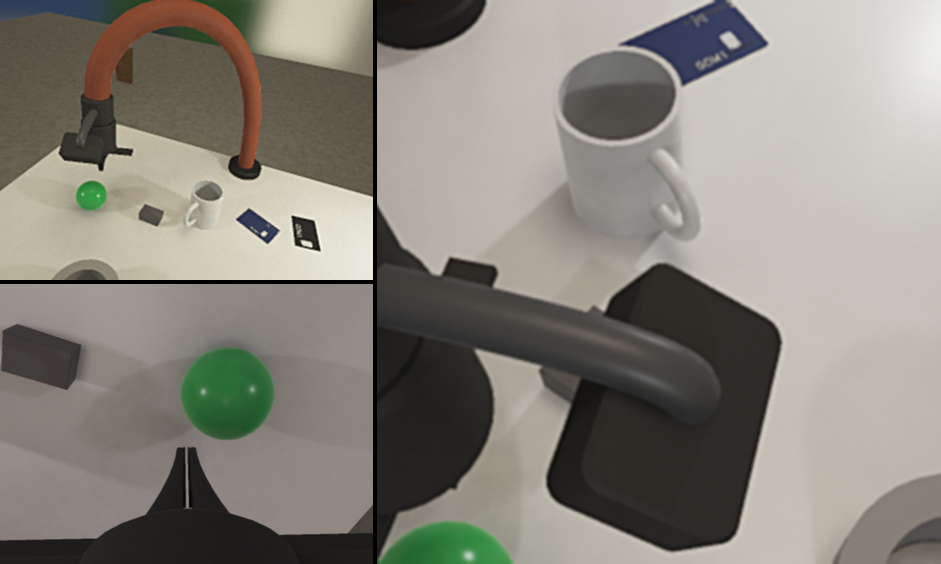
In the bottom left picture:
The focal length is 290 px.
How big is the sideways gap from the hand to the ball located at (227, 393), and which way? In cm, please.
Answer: right by 2.5
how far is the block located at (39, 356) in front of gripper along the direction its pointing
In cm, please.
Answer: 9.6
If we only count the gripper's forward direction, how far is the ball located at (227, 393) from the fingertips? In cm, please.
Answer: 5.8
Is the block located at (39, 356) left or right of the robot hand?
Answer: left
